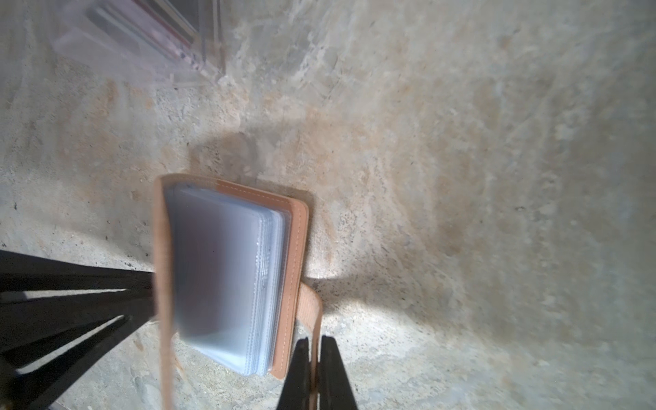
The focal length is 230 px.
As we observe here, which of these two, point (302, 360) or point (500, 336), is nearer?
point (302, 360)

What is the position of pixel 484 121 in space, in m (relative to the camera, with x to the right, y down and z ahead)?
(0.063, -0.035, 0.087)

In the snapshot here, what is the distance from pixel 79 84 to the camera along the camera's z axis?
0.520 feet

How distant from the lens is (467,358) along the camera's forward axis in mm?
105

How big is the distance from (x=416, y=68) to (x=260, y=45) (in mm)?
73

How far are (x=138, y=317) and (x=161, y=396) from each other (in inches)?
5.16

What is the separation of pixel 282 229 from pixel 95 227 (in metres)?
0.18

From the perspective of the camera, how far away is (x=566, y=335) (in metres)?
0.09

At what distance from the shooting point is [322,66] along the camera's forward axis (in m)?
0.10

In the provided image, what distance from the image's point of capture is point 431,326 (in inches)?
4.27

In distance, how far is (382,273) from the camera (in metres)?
0.11

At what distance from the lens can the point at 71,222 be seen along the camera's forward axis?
197 millimetres

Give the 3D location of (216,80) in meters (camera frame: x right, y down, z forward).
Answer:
(-0.053, -0.070, 0.122)

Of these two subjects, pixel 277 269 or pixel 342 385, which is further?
pixel 277 269

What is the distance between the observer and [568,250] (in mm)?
85

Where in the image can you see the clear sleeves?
(219, 277)

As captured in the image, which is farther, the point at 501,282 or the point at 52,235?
the point at 52,235

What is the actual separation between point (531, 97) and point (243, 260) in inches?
5.15
